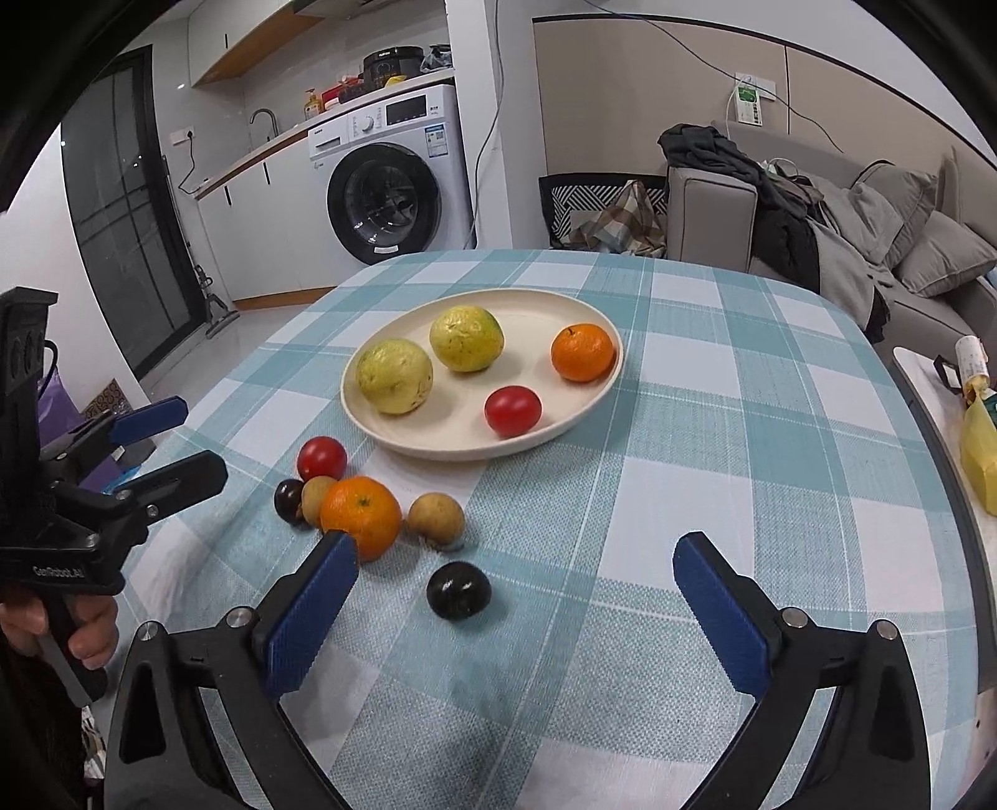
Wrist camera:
further back: the orange or the tomato:
The tomato.
camera range to the dark plum:
18 cm.
required jaw opening for the tan fruit:
3 cm.
the mandarin width, estimated:
4 cm.
more distant: the tan fruit or the mandarin:
The mandarin.
camera depth of the cream plate:
20 cm.
